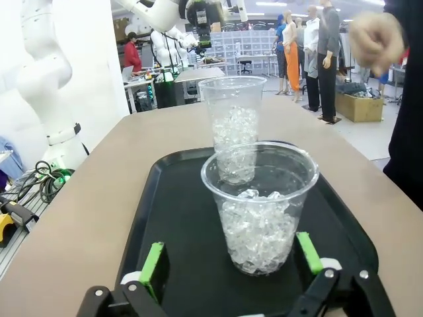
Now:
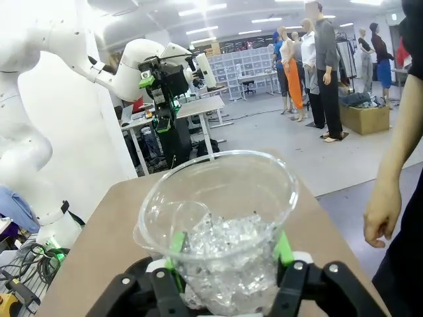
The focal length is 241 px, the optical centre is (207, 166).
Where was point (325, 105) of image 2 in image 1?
[321, 89]
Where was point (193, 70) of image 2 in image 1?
[230, 6]
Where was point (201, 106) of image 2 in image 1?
[200, 74]
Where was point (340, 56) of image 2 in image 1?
[341, 46]
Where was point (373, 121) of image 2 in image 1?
[366, 111]
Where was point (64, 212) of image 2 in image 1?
[76, 133]
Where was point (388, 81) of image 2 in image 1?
[385, 79]
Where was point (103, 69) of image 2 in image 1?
[139, 1]
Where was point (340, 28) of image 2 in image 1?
[343, 21]
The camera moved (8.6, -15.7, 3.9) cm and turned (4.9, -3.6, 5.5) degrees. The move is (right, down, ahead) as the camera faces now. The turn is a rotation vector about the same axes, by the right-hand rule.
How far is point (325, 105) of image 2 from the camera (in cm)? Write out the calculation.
In image 1: (321, 89)
Lens distortion: too large to triangulate
Depth by eye ≈ 287.6 cm
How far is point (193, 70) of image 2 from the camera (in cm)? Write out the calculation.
In image 1: (230, 6)
Lens distortion: too large to triangulate
Depth by eye ≈ 51.0 cm
